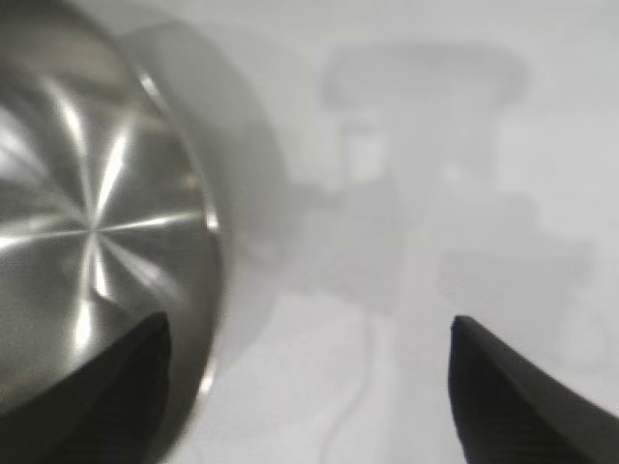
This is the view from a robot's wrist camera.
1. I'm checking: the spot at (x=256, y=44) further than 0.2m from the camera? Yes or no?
yes
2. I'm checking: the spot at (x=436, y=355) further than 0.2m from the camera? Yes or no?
yes
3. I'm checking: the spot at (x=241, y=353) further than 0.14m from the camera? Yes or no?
yes
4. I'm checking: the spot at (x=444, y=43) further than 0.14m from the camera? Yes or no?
yes
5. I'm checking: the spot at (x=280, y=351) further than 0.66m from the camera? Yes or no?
no
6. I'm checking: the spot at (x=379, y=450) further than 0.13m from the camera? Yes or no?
yes
